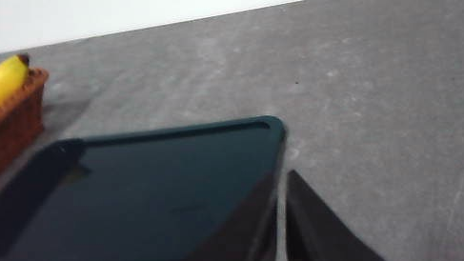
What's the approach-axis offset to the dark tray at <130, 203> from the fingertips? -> around 19.0 cm
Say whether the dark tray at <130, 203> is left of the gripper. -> yes
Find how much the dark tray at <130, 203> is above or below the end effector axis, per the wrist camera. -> down by 14.8 cm
